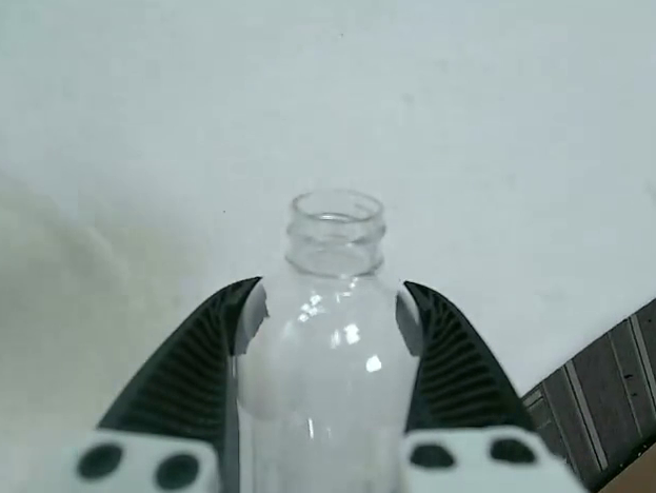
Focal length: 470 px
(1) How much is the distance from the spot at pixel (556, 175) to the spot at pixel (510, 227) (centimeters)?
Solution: approx. 3.7 cm
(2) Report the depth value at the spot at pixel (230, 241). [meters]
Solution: approx. 0.189 m
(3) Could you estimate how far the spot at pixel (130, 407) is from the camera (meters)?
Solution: approx. 0.085 m
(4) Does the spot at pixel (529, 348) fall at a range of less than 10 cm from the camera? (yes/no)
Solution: no
